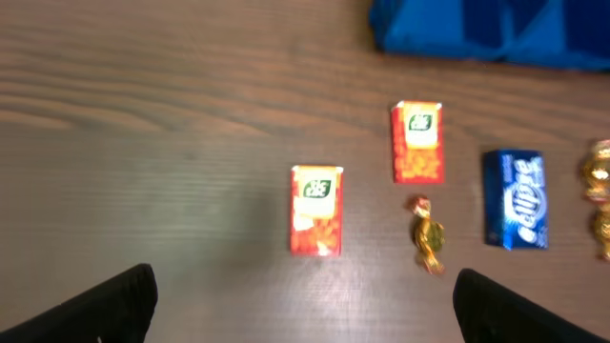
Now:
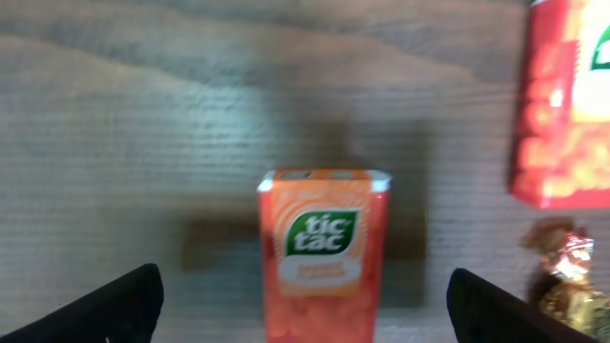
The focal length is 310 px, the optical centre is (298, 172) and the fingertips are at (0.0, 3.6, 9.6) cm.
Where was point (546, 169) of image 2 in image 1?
[404, 169]
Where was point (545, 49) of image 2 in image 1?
[395, 124]
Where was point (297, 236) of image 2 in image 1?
[307, 189]
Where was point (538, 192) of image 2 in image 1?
[401, 177]
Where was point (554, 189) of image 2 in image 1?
[406, 174]
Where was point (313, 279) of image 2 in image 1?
[313, 209]
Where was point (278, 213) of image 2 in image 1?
[299, 180]
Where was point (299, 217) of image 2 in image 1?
[308, 182]
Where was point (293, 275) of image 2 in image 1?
[306, 206]
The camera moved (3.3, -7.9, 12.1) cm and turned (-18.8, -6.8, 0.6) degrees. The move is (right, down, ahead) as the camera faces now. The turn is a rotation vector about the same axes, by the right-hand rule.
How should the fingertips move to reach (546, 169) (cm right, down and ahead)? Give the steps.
In image 1: (404, 169)
Lens distortion: small
Without the rotation = (404, 169) rotated by (18.8, 6.8, -0.6) degrees = (455, 58)
Shift in y = 58 - 169 = -111 px
Pixels from centre = 58 - 172 = -114 px
Depth = (focal length × move down - pixels from centre × move ahead) / shift = (310 × (-7.9) - (-114) × 12.1) / (-111) = (-2449 - (-1379.4)) / (-111) = -1069.6 / (-111) = 9.6 cm
Right of the camera = (x - centre x) × depth / focal length = (546 - 298) × 9.6 / 310 = 7.7 cm
Down from the camera = (y - centre y) × depth / focal length = (169 - 172) × 9.6 / 310 = -0.1 cm
Offset = (right, down, depth) - fingertips = (7.7, -0.1, 9.6) - (0.0, 3.6, 9.6) = (7.7, -3.7, 0.0) cm
If I closed now, would that point be between the fingertips? no
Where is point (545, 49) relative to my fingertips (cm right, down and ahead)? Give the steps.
In image 1: (395, 124)
Lens distortion: small
Without the rotation = (395, 124) rotated by (18.8, 6.8, -0.6) degrees = (451, 3)
Shift in x = 451 - 545 = -94 px
Pixels from centre = 451 - 298 = 153 px
Depth = (focal length × move right - pixels from centre × move ahead) / shift = (310 × 3.3 - 153 × 12.1) / (-94) = (1023 - 1851.3) / (-94) = -828.3 / (-94) = 8.8 cm
Right of the camera = (x - centre x) × depth / focal length = (545 - 298) × 8.8 / 310 = 7.0 cm
Down from the camera = (y - centre y) × depth / focal length = (49 - 172) × 8.8 / 310 = -3.5 cm
Offset = (right, down, depth) - fingertips = (7.0, -3.5, 8.8) - (0.0, 3.6, 9.6) = (7.0, -7.1, -0.8) cm
If I closed now, would that point be between the fingertips? no
